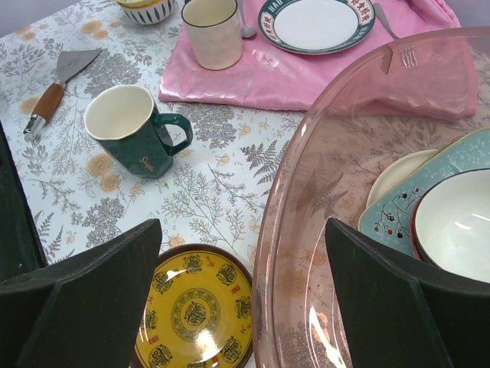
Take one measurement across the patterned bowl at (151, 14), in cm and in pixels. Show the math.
True size ≈ 8.6 cm
Edge pixels: (125, 14), (171, 11)
Apparent size = √((171 − 125)² + (14 − 11)²) = 46 px
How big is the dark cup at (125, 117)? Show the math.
True size ≈ 11.7 cm
Edge pixels: (99, 94), (173, 158)
Apparent size = √((173 − 99)² + (158 − 94)²) = 98 px
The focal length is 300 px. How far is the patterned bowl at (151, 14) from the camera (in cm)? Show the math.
Depth = focal length × true size / apparent size = 300 × 8.6 / 46 = 56.1 cm
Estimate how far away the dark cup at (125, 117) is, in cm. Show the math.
Depth = focal length × true size / apparent size = 300 × 11.7 / 98 = 35.8 cm
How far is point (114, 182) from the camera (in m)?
0.432
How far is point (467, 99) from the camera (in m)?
0.401
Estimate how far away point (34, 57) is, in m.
0.598
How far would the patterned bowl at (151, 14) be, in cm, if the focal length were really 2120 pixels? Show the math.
Depth = focal length × true size / apparent size = 2120 × 8.6 / 46 = 396.3 cm
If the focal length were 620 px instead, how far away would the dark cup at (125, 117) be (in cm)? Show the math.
Depth = focal length × true size / apparent size = 620 × 11.7 / 98 = 74.0 cm
